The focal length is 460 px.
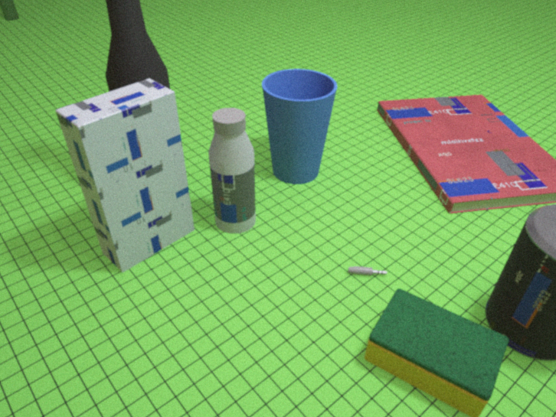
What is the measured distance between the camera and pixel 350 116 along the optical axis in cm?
68.2

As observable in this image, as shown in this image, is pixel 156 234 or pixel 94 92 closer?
pixel 156 234

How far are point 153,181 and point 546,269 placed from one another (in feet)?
1.056

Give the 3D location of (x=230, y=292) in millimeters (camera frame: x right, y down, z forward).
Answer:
(-44, 77, 419)

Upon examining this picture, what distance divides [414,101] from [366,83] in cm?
11.3

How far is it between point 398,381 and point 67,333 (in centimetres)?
27.3

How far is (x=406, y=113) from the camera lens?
65.8 centimetres

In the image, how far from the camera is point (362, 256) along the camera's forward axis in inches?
17.96

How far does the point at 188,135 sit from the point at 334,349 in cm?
37.8

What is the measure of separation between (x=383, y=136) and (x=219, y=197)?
291 mm

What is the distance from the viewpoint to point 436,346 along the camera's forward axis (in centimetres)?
33.8

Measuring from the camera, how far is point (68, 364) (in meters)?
0.362

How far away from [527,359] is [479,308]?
0.056 meters

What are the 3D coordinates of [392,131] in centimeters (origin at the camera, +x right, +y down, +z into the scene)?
(16.3, -11.0, 64.6)

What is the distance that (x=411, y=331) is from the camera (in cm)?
34.8

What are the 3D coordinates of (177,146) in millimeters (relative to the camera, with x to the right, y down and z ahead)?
(-91, -56, 413)

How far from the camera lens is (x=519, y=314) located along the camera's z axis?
0.350m

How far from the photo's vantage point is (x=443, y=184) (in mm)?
526

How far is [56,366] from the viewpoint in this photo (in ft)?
1.183

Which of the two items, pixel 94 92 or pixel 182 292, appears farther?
pixel 94 92
